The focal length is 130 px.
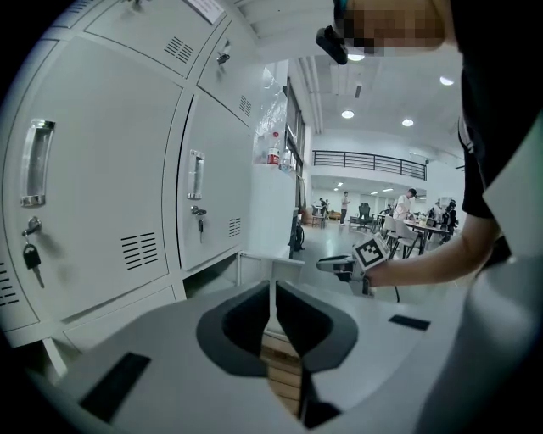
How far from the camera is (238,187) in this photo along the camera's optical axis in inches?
16.95

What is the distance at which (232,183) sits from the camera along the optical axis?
1.301 ft

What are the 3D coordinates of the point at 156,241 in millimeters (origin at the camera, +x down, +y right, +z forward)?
(50, -230, 202)

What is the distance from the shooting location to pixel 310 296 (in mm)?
73

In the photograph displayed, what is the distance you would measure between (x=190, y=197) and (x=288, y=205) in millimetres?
656

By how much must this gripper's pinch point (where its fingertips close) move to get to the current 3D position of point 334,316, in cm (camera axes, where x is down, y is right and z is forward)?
(-0.2, 2.4, -5.8)

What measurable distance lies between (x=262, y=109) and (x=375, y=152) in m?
6.282

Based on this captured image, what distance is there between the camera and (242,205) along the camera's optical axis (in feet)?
1.526

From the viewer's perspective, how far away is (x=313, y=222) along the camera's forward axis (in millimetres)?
4480

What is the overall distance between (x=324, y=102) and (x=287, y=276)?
20.156ft

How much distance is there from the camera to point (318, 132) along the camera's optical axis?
5.241m

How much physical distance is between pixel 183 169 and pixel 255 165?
360 millimetres

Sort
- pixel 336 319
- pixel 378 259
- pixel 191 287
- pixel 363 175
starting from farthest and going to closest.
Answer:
pixel 363 175, pixel 191 287, pixel 378 259, pixel 336 319

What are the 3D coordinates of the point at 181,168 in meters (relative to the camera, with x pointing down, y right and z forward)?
(-0.102, -0.192, 0.230)

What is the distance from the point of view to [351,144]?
472.6 cm

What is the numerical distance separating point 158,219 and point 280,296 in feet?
0.863

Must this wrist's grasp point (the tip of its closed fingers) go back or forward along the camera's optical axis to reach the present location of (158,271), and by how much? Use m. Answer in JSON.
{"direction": "forward", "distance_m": 0.093}

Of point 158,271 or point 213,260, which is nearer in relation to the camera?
point 158,271

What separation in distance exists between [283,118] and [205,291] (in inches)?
46.24

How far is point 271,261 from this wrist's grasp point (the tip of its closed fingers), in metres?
0.380

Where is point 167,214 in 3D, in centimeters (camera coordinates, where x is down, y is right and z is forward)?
(-0.3, -21.6, 22.3)

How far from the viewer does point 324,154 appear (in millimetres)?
5223

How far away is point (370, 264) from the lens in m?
0.244

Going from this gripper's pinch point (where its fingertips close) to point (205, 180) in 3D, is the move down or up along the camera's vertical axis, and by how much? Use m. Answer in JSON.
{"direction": "up", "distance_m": 0.141}

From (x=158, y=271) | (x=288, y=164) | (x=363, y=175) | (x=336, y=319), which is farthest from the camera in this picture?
(x=363, y=175)

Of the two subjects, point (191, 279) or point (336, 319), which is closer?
point (336, 319)

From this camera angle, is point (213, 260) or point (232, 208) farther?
point (232, 208)
